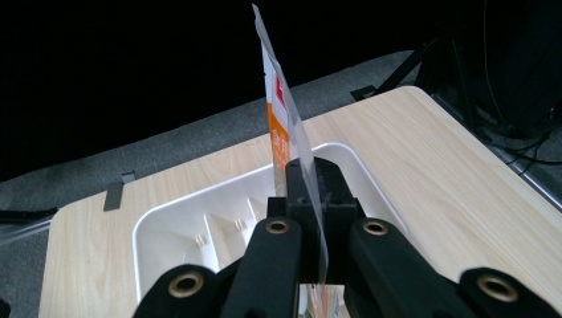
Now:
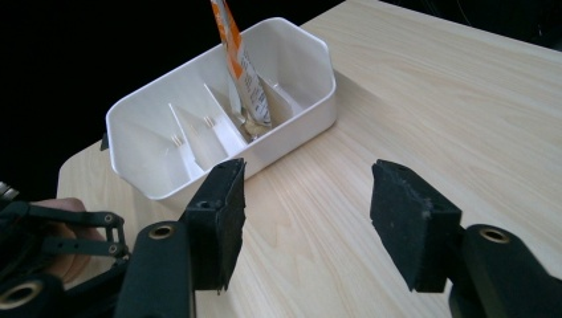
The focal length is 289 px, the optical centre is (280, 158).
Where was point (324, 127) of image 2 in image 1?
hidden
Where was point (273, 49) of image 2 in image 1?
hidden
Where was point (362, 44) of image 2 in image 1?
[415, 165]
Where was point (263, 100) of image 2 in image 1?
hidden
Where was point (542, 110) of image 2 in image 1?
out of view
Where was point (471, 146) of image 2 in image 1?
out of view
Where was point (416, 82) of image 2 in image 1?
[471, 250]
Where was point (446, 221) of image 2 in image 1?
on the gripper
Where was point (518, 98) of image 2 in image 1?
out of view
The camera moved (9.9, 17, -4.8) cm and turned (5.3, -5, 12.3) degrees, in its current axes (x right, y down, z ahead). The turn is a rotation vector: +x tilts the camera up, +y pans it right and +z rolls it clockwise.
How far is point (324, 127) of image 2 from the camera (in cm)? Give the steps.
Same point in image 1: hidden, so can't triangulate
Depth ≈ 32.5 cm
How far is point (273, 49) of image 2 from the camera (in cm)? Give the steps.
Same point in image 1: hidden, so can't triangulate
Depth ≈ 38.0 cm
